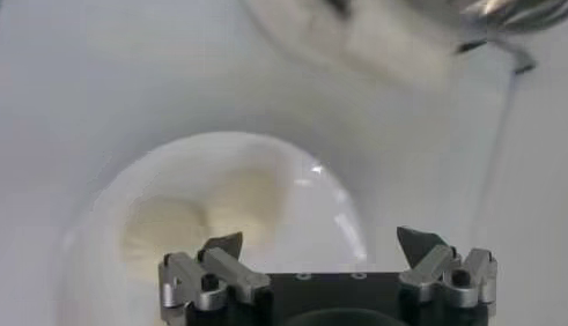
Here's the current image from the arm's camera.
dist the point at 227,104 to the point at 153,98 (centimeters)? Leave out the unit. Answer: 7.2
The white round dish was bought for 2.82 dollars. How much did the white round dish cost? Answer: It cost 2.82 dollars.
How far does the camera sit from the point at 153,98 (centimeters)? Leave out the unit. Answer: 37.7
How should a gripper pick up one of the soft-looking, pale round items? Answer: Close the jaws slowly and use only light force so the item isn't squashed.
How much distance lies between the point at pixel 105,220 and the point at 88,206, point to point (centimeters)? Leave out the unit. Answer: 2.5
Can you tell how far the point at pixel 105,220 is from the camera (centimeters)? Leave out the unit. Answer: 35.4
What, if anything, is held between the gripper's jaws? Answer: The jaws are open and nothing is held between them.
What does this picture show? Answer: A blurry view past a gripper's two open jaws shows a white round dish with pale rounded items on it, on a light surface, with a shiny metallic object at the top right.
